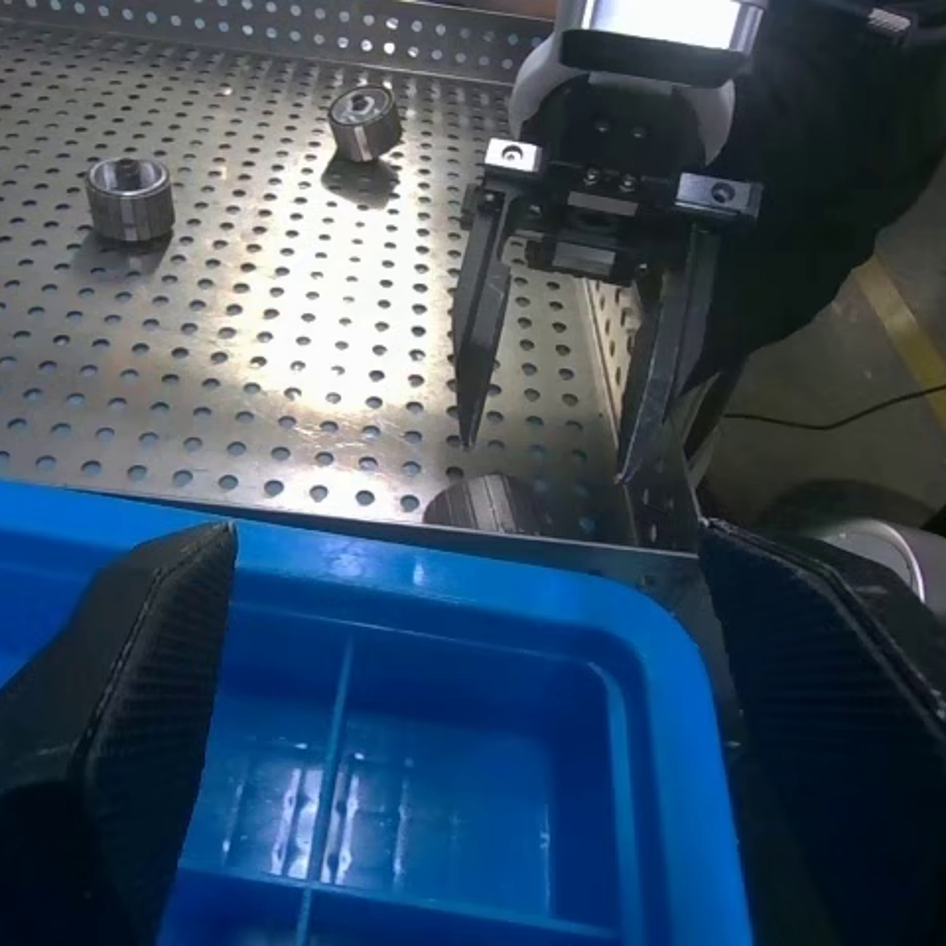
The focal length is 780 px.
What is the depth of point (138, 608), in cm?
7.6
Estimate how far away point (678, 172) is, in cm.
22.8
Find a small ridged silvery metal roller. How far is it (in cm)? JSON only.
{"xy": [131, 188], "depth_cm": 35.4}
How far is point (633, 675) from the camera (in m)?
0.158
